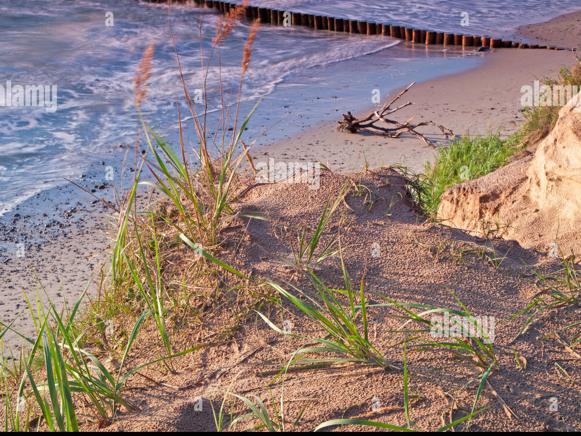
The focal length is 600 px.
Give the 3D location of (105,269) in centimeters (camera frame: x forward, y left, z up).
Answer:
(378, 116, -32)

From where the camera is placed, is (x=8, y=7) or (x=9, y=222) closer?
(x=9, y=222)

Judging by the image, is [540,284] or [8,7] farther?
[8,7]

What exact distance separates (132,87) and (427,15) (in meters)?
8.09

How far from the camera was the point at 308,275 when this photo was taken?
294 cm

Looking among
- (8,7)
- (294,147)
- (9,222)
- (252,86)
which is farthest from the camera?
(8,7)

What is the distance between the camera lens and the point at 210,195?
3527 mm

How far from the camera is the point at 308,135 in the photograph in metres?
7.88

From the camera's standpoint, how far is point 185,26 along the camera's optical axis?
1519cm

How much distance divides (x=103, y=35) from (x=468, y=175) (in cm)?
1101

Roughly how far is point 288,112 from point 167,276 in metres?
5.97

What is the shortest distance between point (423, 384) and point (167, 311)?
1.36m

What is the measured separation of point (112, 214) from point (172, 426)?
4.05 meters

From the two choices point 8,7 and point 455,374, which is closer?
point 455,374

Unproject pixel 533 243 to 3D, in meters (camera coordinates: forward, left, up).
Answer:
(4.11, -1.65, -0.17)

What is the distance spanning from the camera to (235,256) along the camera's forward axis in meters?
3.21

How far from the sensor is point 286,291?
2786 mm

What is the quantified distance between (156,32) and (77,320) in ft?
40.1

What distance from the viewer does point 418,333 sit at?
2.59m

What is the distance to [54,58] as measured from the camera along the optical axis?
12.5 meters

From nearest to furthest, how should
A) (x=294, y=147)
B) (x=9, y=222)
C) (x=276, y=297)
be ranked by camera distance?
1. (x=276, y=297)
2. (x=9, y=222)
3. (x=294, y=147)

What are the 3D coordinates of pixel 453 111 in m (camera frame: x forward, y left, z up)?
(8.55, -2.32, 1.52)

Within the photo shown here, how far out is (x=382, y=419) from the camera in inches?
86.3
